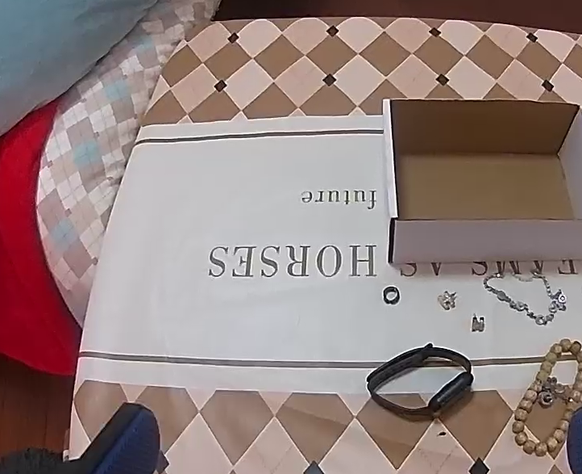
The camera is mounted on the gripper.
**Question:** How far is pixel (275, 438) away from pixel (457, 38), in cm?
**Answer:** 47.1 cm.

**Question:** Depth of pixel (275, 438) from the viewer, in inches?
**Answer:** 13.7 in.

